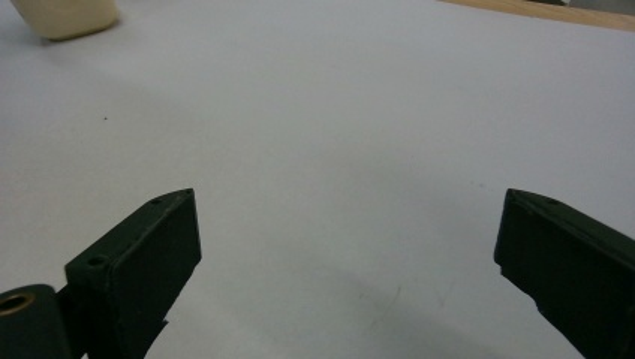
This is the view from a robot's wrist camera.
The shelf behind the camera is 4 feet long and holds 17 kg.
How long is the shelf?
4 feet
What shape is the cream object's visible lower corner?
Rounded
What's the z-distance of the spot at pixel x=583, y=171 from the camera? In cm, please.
18.1
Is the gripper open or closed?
The gripper is open.
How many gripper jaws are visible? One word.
Two
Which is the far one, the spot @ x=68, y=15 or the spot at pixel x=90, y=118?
spot @ x=68, y=15
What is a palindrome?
A palindrome is a word or phrase that reads the same forwards and backwards.
